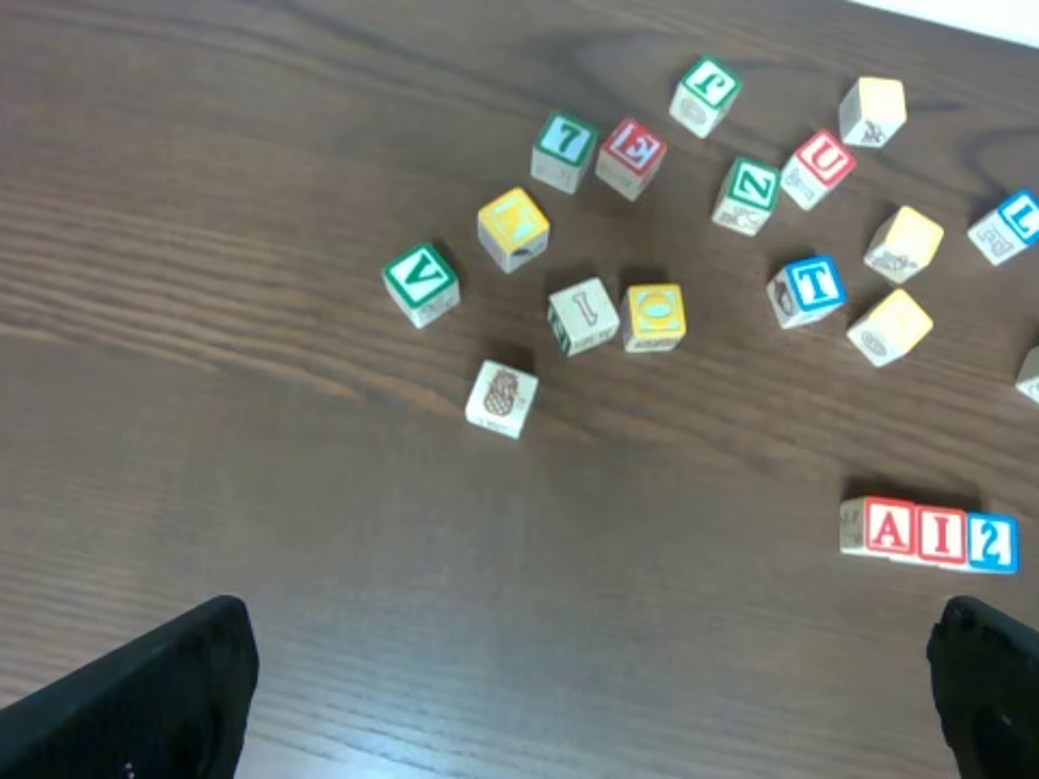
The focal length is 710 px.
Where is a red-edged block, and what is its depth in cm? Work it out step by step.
Pixel: (940, 522)
Opposite edges: (941, 509), (941, 563)
Size in pixels = 563 - 509 = 54 px
Physical size ≈ 2.9 cm
Distance = focal length * physical size / size in pixels = 710 * 2.9 / 54 = 38.1 cm
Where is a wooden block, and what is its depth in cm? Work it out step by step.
Pixel: (511, 226)
Opposite edges: (492, 202), (533, 257)
Size in pixels = sqrt((533 - 492)^2 + (257 - 202)^2) = 69 px
Physical size ≈ 3.8 cm
Distance = focal length * physical size / size in pixels = 710 * 3.8 / 69 = 39.1 cm
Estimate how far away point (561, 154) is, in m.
0.41
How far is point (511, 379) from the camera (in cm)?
37.1
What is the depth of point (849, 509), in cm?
39.8
